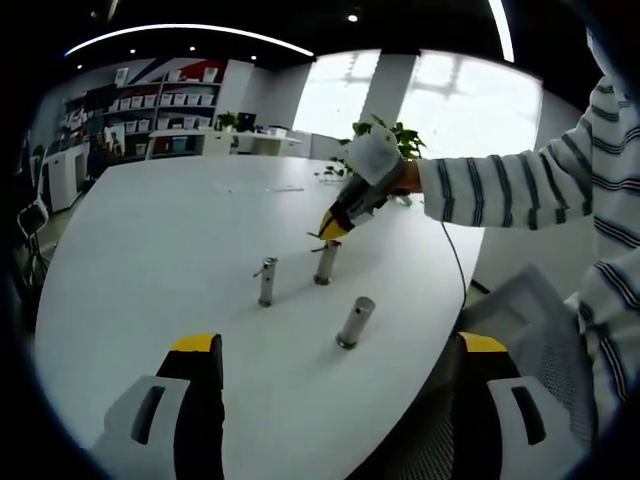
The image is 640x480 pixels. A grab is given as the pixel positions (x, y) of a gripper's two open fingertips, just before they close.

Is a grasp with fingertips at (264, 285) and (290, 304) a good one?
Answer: No

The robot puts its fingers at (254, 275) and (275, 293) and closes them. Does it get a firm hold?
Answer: Yes

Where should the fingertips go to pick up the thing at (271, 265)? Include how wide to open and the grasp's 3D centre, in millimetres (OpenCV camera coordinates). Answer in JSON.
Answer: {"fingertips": [[254, 271], [278, 296]], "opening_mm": 48, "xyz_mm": [-77, 44, 225]}

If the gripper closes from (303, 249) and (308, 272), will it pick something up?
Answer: No

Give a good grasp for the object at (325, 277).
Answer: [[309, 250], [346, 272]]

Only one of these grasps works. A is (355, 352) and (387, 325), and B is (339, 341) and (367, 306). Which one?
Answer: B

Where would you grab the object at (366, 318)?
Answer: [[328, 327], [379, 317]]

